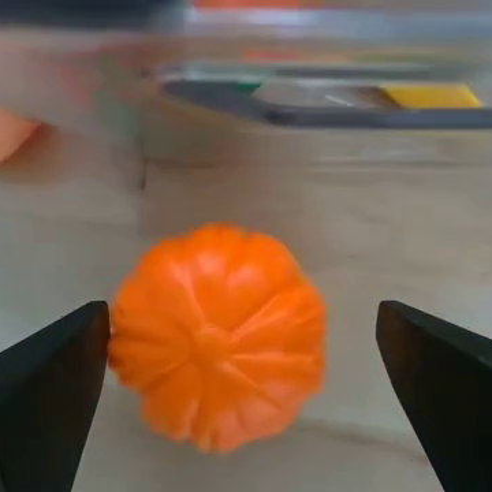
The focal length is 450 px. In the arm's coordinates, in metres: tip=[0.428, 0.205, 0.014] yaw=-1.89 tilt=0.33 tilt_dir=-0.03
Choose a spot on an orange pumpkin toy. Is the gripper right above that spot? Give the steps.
Orange pumpkin toy: at (216, 335)
Spot straight below the gripper: (257, 321)
Error right in the picture ≈ -0.009 m
Error up in the picture ≈ 0.000 m
Picture right, in the arm's axes = (cos(yaw), sin(yaw)) = (cos(-1.89), sin(-1.89)) = (-0.314, -0.949)
Picture up, in the arm's axes = (-sin(yaw), cos(yaw)) = (0.949, -0.314)
Move = error right × picture right + error up × picture up = -0.009 × (-0.314, -0.949) + 0.000 × (0.949, -0.314) = (0.003, 0.009) m
New position = tip + move = (0.428, 0.205) + (0.003, 0.009) = (0.431, 0.214) m
Distance to move = √(0.003² + 0.009²) = 0.009 m
Lined up (within 0.02 m)? 0.009 < 0.02, so yes
